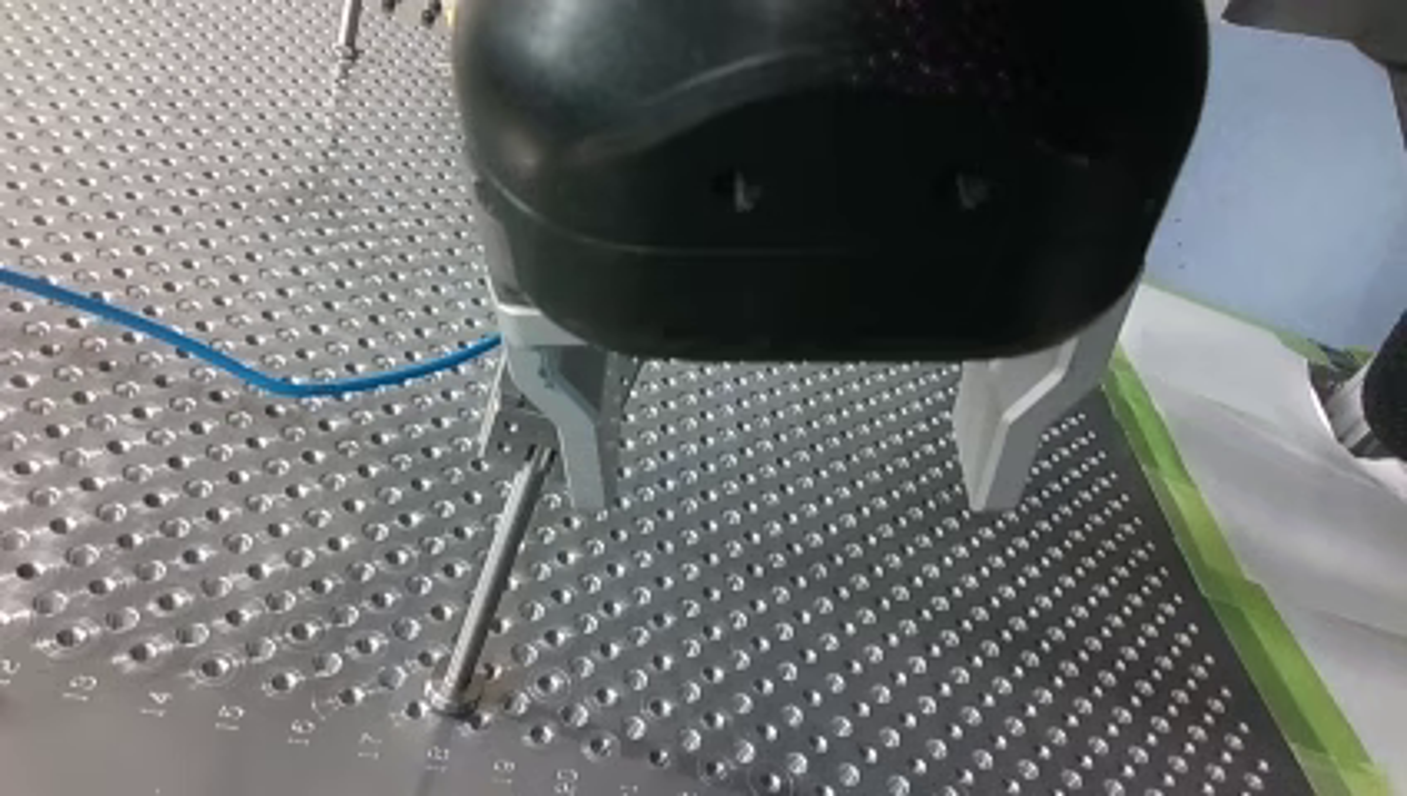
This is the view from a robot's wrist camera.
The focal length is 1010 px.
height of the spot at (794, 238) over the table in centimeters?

24.4 centimetres

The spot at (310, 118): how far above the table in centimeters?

0.0 centimetres

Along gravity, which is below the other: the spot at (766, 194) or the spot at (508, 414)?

The spot at (508, 414)

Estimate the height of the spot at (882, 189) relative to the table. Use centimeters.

25.1 centimetres

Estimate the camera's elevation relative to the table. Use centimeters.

27.7 centimetres

